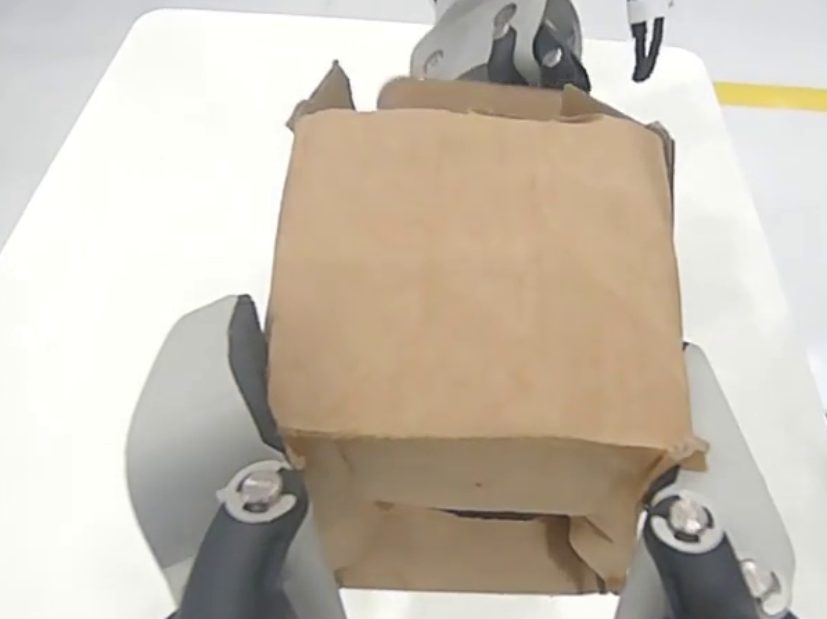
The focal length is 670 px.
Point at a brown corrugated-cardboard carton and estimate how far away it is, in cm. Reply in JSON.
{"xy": [475, 292], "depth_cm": 10.9}
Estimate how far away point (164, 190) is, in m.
0.531
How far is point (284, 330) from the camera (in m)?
0.105
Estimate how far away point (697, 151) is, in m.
0.612
